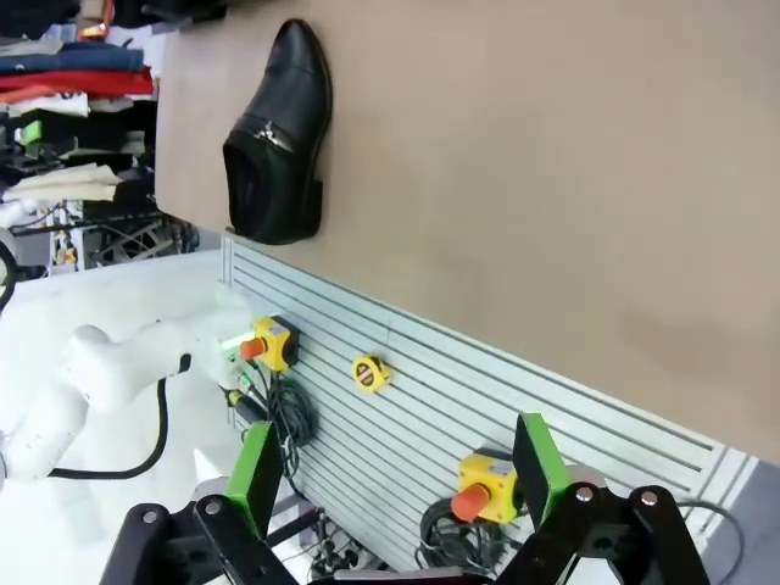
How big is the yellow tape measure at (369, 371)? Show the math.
Real size ≈ 5.8 cm
Edge pixels: (359, 356), (379, 387)
Size in pixels = sqrt((379 - 359)^2 + (387 - 356)^2) = 37 px
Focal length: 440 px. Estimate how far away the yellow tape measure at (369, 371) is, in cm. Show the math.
Distance from the camera = focal length * real size / size in pixels = 440 * 5.8 / 37 = 69.0 cm
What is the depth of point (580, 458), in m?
0.487
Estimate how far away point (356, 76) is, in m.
0.434
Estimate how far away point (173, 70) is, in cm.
73.3
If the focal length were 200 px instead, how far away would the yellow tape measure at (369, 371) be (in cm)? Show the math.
Distance from the camera = focal length * real size / size in pixels = 200 * 5.8 / 37 = 31.4 cm
